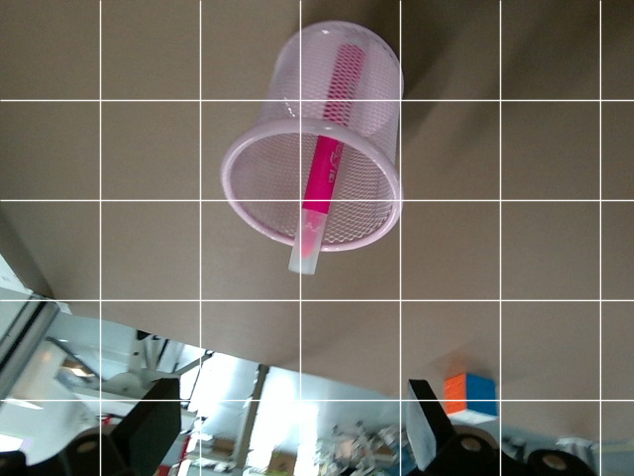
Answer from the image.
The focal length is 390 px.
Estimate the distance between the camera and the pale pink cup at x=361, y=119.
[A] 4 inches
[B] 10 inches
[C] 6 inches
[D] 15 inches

[C] 6 inches

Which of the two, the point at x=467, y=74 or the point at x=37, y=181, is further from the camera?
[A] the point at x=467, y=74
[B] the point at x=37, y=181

[B] the point at x=37, y=181

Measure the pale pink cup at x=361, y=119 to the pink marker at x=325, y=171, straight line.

2 inches.

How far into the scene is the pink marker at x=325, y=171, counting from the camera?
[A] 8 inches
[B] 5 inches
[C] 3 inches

[A] 8 inches

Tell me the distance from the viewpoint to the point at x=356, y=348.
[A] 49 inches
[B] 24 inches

[B] 24 inches

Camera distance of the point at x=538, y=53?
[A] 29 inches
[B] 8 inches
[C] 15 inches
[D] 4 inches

[B] 8 inches

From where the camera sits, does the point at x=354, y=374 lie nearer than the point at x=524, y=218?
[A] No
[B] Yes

[A] No

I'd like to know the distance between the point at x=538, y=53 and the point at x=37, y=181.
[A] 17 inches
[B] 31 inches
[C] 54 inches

[A] 17 inches

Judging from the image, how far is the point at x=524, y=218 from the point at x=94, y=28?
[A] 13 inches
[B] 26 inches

[A] 13 inches

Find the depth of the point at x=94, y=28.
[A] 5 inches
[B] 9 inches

[B] 9 inches

